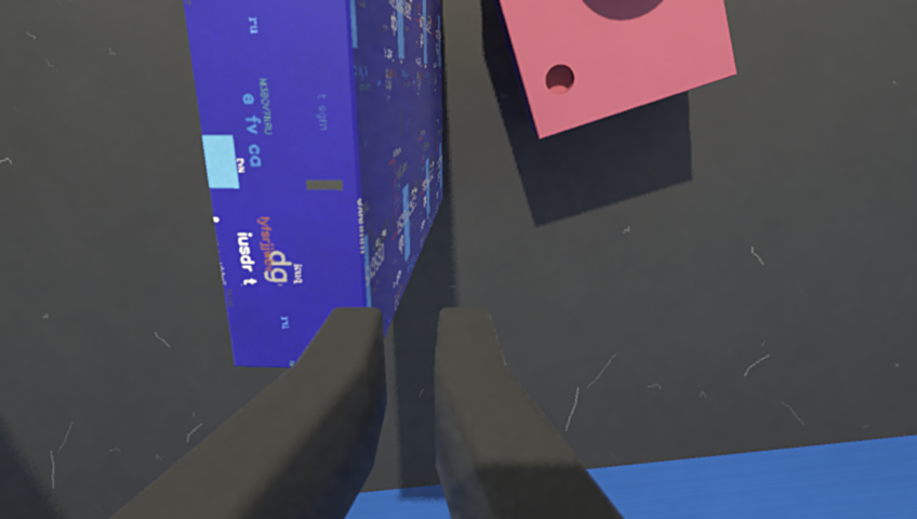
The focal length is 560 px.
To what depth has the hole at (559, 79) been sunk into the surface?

1.0cm

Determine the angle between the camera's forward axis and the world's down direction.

18 degrees

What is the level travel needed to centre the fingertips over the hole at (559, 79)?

6.9cm

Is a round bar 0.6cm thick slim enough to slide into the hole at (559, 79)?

yes

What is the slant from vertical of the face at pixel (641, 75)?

90 degrees

